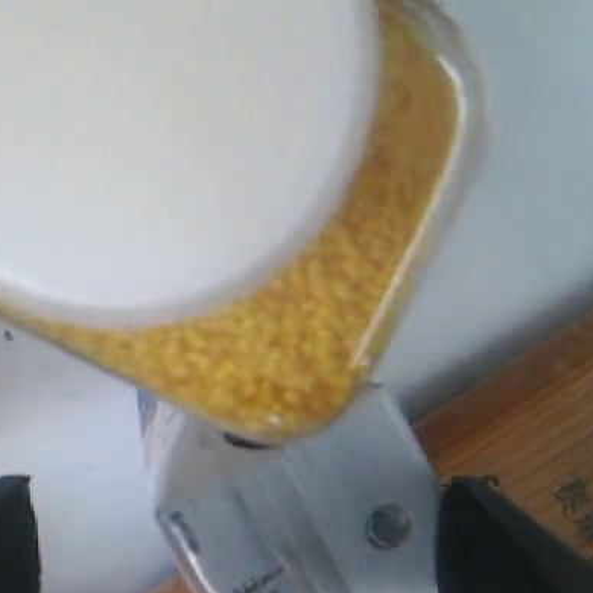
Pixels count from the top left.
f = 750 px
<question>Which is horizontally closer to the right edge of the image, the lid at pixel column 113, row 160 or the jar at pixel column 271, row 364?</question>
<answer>The jar</answer>
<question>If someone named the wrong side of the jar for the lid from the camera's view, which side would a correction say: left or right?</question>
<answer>Left</answer>
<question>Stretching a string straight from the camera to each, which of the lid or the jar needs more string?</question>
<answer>The jar</answer>
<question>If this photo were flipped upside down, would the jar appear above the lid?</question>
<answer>Yes</answer>
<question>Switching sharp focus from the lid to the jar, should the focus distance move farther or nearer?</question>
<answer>Farther</answer>
